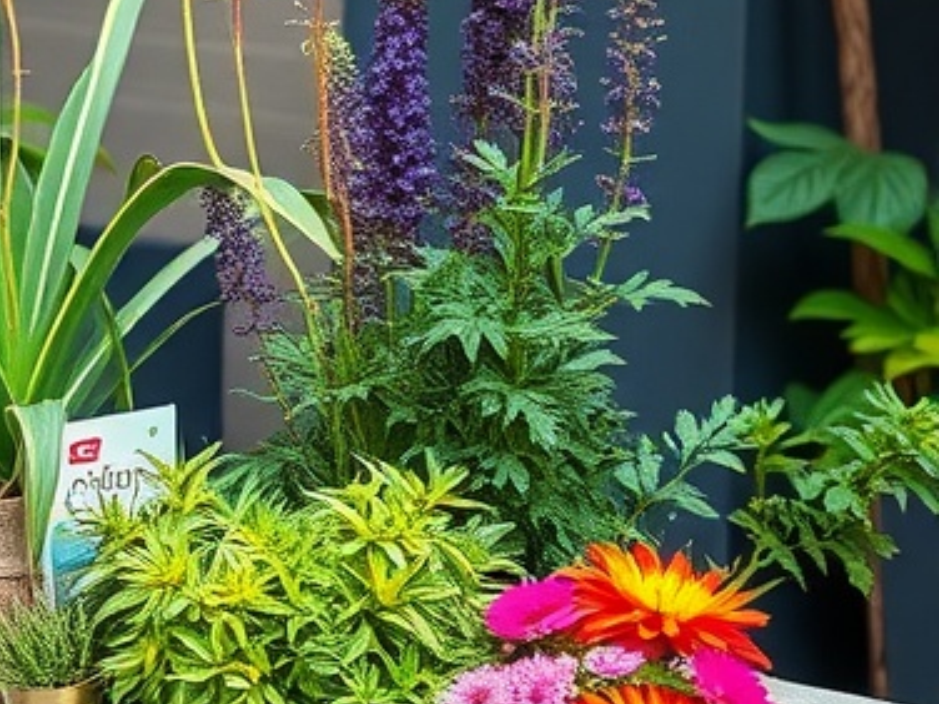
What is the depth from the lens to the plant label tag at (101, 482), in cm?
283.2
